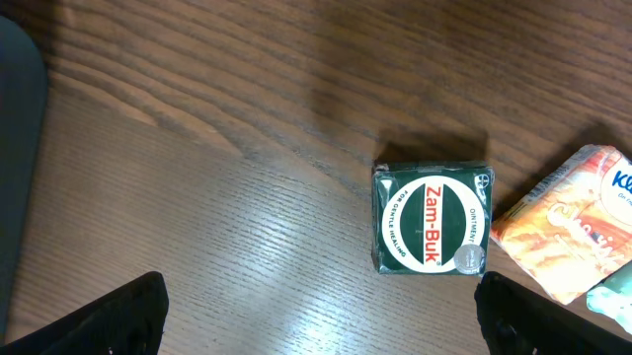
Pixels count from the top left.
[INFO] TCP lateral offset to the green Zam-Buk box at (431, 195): 6.1 centimeters to the right
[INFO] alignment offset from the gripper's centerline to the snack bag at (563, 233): 12.9 centimeters to the right and 2.7 centimeters down
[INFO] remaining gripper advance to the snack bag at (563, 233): 6.6 centimeters
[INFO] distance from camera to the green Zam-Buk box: 17.2 centimeters
